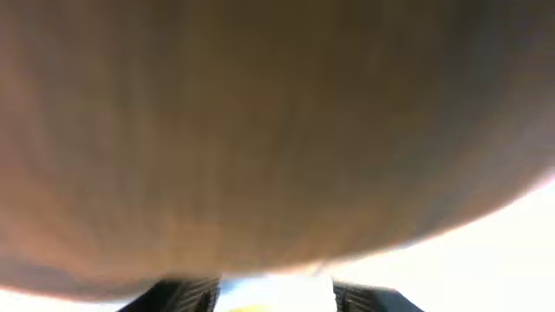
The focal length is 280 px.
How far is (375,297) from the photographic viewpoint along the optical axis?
0.196ft

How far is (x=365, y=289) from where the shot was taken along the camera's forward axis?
0.065 meters
